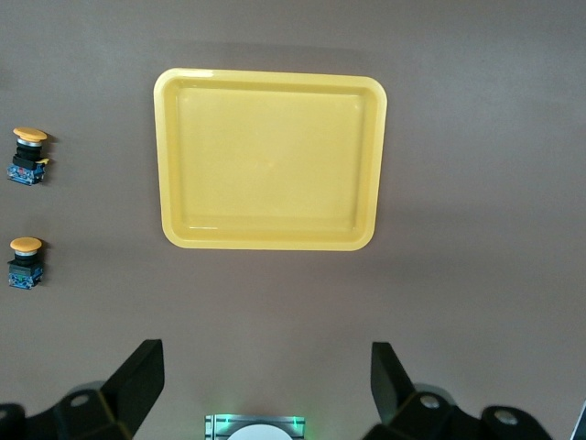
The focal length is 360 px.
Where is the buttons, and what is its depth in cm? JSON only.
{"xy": [25, 260], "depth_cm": 55.2}
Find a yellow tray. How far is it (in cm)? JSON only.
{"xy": [271, 161], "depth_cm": 55.4}
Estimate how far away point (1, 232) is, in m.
0.57
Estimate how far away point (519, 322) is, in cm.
65.9
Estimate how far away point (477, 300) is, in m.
0.64
